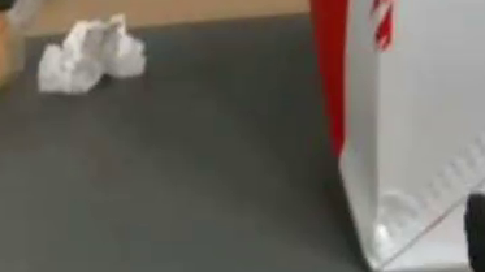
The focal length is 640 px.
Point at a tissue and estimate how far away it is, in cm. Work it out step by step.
Location: (96, 51)
Edges: (37, 71), (137, 39)
Apparent size = √((137 - 37)² + (71 - 39)²) = 105 px
Actual size ≈ 8.4 cm
Depth = focal length × actual size / apparent size = 640 × 8.4 / 105 = 51.2 cm
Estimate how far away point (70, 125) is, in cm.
43.4
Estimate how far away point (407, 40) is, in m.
0.226
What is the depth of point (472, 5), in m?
0.213
